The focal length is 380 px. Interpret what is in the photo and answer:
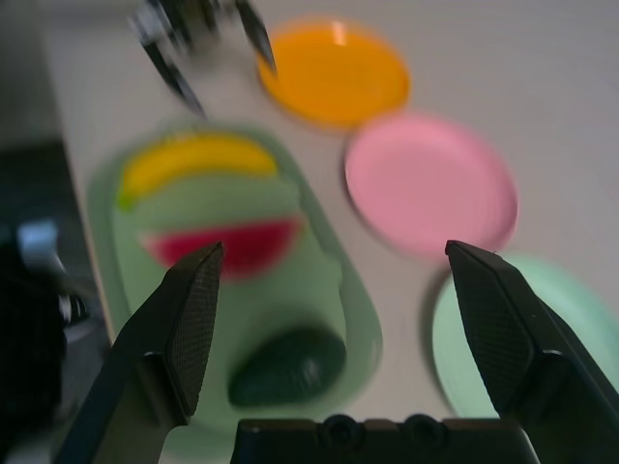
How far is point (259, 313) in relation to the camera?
33.0 centimetres

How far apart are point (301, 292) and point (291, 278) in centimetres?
1.5

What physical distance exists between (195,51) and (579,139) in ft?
1.573

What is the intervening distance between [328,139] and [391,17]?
25.3 cm

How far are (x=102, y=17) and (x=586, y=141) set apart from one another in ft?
2.012

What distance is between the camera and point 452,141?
429 mm

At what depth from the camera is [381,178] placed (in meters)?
0.402

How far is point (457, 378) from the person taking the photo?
31.9 centimetres

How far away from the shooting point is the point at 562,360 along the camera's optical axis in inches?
2.90

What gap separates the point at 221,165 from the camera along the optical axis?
0.390 meters

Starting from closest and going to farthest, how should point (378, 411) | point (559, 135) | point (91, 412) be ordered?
point (91, 412)
point (378, 411)
point (559, 135)

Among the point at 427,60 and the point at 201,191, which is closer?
the point at 201,191

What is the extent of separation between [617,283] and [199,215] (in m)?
0.413

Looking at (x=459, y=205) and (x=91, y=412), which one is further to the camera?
(x=459, y=205)

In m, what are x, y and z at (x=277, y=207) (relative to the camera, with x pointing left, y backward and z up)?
(0.027, -0.378, 0.024)

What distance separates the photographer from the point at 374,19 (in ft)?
1.748

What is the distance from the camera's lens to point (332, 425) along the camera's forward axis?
0.208 feet

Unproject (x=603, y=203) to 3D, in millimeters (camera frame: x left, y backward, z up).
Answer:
(-329, -415, 31)

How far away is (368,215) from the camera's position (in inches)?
15.06

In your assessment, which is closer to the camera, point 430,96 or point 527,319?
point 527,319

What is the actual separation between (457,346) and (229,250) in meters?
0.220

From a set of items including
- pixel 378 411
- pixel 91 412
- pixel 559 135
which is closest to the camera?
pixel 91 412

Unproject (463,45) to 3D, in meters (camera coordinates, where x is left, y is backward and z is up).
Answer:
(-0.222, -0.525, 0.259)
